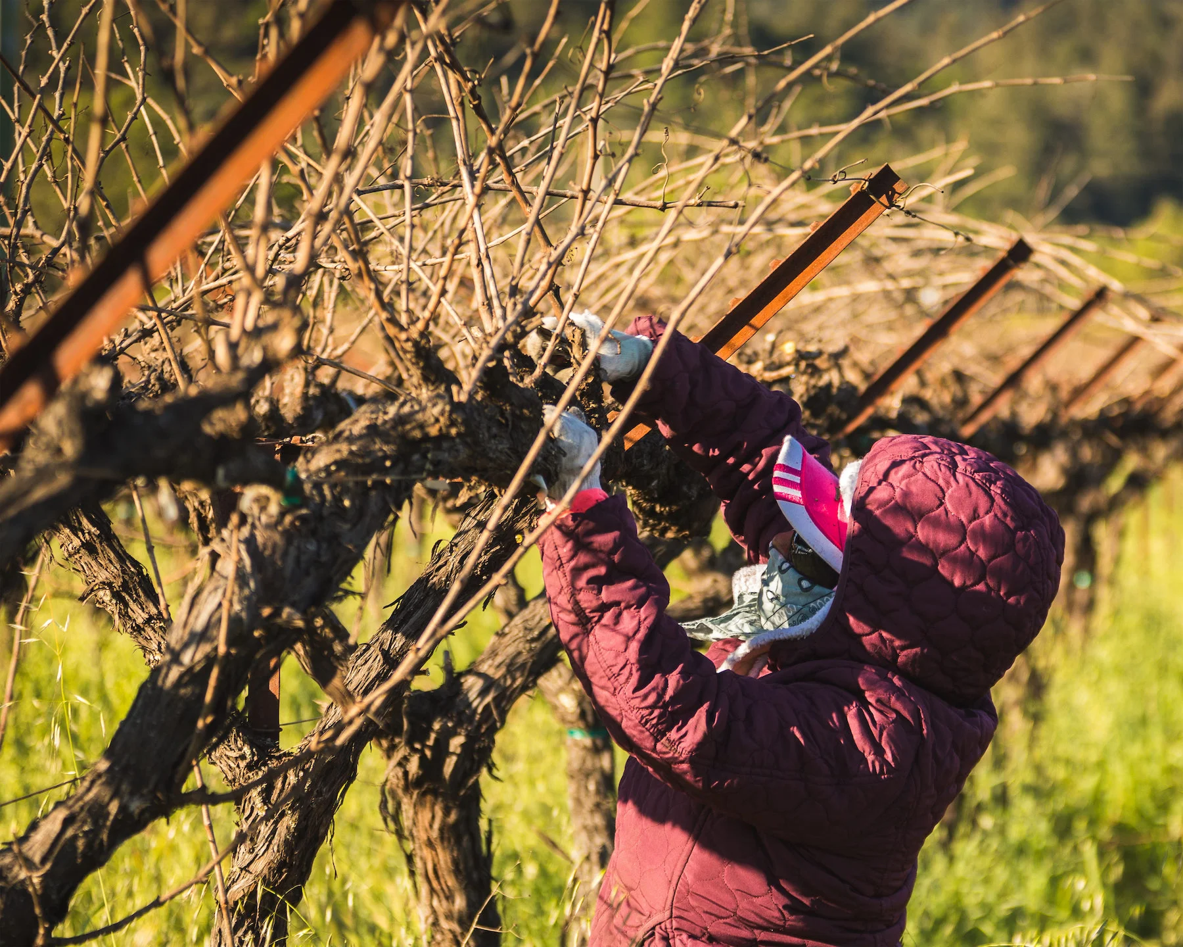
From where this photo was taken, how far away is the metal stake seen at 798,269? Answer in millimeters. That's 2048 mm.
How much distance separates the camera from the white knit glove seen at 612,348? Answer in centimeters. Estimated at 188.8 cm.
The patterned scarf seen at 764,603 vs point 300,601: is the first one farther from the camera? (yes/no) Yes
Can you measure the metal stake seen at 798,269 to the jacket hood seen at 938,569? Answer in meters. They're about 0.479 m apart.
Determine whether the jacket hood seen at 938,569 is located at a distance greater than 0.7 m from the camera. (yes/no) Yes
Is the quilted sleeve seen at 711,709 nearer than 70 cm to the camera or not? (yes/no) No
